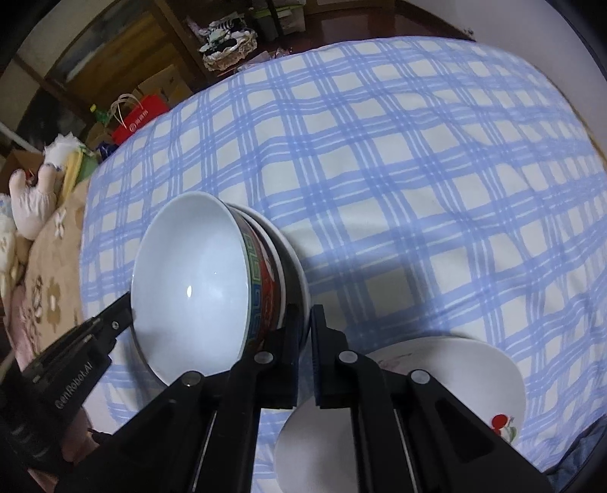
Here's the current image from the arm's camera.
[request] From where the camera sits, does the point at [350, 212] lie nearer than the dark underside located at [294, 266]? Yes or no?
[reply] no
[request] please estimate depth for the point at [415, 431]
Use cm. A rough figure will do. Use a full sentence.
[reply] The distance from the camera to the point at [415, 431] is 5 cm.
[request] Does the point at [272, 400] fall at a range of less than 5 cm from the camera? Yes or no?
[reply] no
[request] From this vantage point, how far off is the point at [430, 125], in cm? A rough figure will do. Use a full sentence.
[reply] Looking through the camera, the point at [430, 125] is about 17 cm away.
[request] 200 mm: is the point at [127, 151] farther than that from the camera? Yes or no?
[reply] yes
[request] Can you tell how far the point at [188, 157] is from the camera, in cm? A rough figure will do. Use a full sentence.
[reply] Measured from the camera, the point at [188, 157] is 23 cm away.
